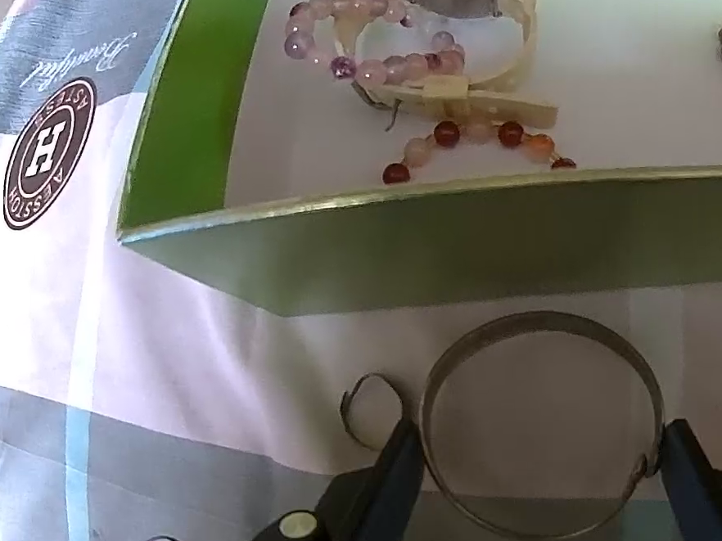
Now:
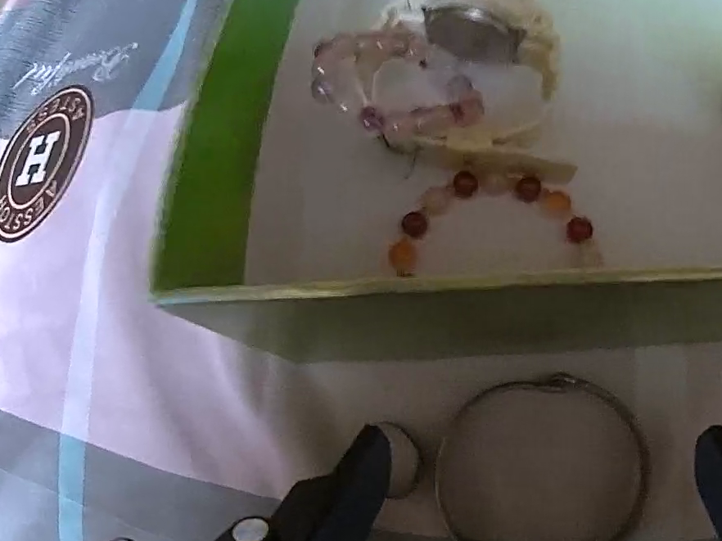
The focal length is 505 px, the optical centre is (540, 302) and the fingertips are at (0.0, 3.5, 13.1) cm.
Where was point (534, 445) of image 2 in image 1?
[524, 392]
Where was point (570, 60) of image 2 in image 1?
[551, 10]
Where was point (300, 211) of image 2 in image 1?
[284, 169]
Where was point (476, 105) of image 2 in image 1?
[455, 57]
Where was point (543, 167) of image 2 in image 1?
[522, 110]
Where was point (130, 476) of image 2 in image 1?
[130, 442]
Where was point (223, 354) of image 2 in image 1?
[212, 311]
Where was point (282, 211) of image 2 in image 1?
[264, 167]
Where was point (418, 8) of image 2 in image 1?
out of view
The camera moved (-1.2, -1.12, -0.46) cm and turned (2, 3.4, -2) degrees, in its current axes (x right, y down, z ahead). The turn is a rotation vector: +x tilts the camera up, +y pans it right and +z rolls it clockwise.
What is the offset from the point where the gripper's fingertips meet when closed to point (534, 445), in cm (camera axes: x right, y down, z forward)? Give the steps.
Match in image 1: (524, 392)
Lens distortion: small
With the camera's turn undone = (524, 392) rotated by (-2, -3.4, 2) degrees = (490, 410)
Shift in x = 490 - 534 = -44 px
Pixels from centre = 490 - 540 = -50 px
Depth = (focal length × move right - pixels from centre × move ahead) / shift = (505 × (-1.2) - (-50) × (-0.46)) / (-44) = (-606 - 23) / (-44) = -629 / (-44) = 14.3 cm
Right of the camera ≈ -0.2 cm
Down from the camera ≈ 4.2 cm
From the fingertips = (right, down, depth) - fingertips = (-0.2, 4.2, 14.3) - (0.0, 3.5, 13.1) = (-0.2, 0.7, 1.2) cm
Between the fingers? maybe
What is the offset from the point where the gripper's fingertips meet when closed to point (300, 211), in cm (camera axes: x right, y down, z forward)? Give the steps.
Match in image 1: (284, 169)
Lens distortion: too large to triangulate
Depth by eye ≈ 13.8 cm
Right of the camera ≈ -7.2 cm
Down from the camera ≈ -2.7 cm
From the fingertips = (right, down, depth) - fingertips = (-7.2, -2.7, 13.8) - (0.0, 3.5, 13.1) = (-7.2, -6.2, 0.7) cm
Between the fingers? no
